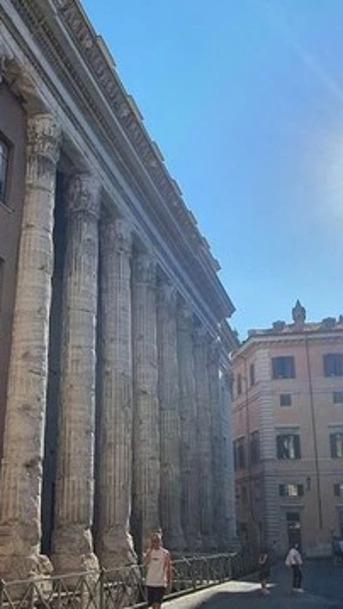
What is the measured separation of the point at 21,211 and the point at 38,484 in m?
7.05

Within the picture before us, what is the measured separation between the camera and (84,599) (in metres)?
14.5

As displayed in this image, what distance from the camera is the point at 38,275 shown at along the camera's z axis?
16.3 metres

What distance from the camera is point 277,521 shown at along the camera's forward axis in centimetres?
4078

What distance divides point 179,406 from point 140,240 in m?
7.55

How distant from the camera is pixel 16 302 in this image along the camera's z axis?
1607 centimetres

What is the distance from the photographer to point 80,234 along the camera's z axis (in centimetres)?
1973

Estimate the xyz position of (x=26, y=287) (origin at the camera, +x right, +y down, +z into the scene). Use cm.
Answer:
(-361, -37, 1612)

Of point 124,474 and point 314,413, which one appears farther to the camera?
point 314,413

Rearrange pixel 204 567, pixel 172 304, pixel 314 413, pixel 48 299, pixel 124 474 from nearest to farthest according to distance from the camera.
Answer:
pixel 48 299
pixel 124 474
pixel 204 567
pixel 172 304
pixel 314 413

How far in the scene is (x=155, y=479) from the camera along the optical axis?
22.6 meters

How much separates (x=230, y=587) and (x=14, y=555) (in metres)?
11.8

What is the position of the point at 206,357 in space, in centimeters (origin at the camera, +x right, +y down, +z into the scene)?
(179, 289, 3460)

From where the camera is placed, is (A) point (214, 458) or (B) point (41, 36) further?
(A) point (214, 458)

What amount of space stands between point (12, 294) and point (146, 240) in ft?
33.5

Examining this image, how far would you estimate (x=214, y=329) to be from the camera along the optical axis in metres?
37.1

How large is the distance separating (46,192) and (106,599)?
1031cm

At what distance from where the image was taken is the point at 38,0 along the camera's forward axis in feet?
56.9

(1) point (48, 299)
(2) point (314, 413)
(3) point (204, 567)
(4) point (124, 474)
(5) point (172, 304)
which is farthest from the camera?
(2) point (314, 413)

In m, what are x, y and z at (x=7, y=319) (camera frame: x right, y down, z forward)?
(-4.03, 0.42, 15.90)

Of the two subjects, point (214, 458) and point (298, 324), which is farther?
point (298, 324)

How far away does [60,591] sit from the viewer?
13993 mm

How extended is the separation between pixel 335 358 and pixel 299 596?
26.7 m
